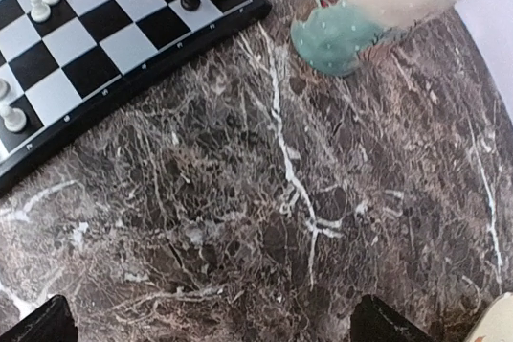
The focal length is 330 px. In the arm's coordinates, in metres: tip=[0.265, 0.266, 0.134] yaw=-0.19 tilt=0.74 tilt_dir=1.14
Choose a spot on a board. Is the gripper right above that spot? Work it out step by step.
Board: at (120, 32)
Where the gripper would land: (175, 277)
Gap right in the picture: about -0.049 m
Gap up in the picture: about 0.172 m
Picture right, in the arm's axes = (cos(yaw), sin(yaw)) = (cos(-0.19), sin(-0.19)) = (0.982, -0.189)
Picture up, in the arm's axes = (-sin(yaw), cos(yaw)) = (0.189, 0.982)
Move = gap right * picture right + gap up * picture up = -0.049 * (0.982, -0.189) + 0.172 * (0.189, 0.982) = (-0.016, 0.178) m
Goal = tip + move = (0.265, 0.266) + (-0.016, 0.178) = (0.249, 0.444) m
Length of the move = sqrt((-0.016)^2 + 0.178^2) = 0.179 m
Lined up (within 0.02 m)? 0.179 >= 0.02, so no
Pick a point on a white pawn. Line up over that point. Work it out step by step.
White pawn: at (41, 11)
Where the gripper would land: (175, 277)
Gap right in the picture: about -0.113 m
Gap up in the picture: about 0.185 m
Picture right, in the arm's axes = (cos(yaw), sin(yaw)) = (cos(-0.19), sin(-0.19)) = (0.982, -0.189)
Picture up, in the arm's axes = (-sin(yaw), cos(yaw)) = (0.189, 0.982)
Move = gap right * picture right + gap up * picture up = -0.113 * (0.982, -0.189) + 0.185 * (0.189, 0.982) = (-0.076, 0.203) m
Goal = tip + move = (0.265, 0.266) + (-0.076, 0.203) = (0.189, 0.469) m
Length of the move = sqrt((-0.076)^2 + 0.203^2) = 0.217 m
Already lined up (within 0.02 m)? 0.217 >= 0.02, so no
